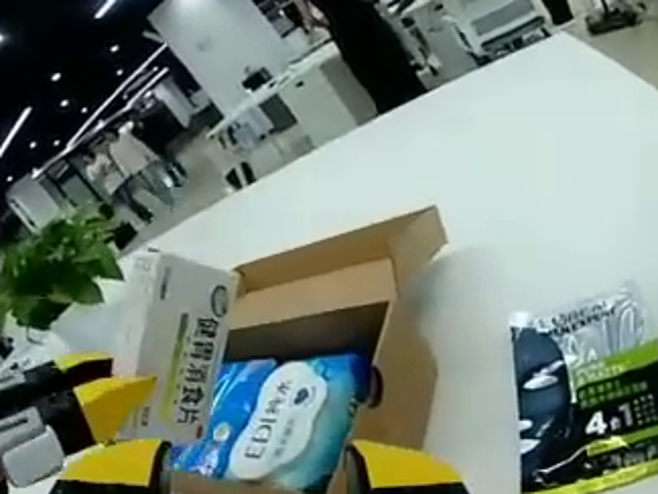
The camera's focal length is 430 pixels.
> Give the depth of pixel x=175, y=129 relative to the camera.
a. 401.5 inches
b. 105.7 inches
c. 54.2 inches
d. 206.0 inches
d
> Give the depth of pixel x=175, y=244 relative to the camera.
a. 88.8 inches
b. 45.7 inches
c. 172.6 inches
b
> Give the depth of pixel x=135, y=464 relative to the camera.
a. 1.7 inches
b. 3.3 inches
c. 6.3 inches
b
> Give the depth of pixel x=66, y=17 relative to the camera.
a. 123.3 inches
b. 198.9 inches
a
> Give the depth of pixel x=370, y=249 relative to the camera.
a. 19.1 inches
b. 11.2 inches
a
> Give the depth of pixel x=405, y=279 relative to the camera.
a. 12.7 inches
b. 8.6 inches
a
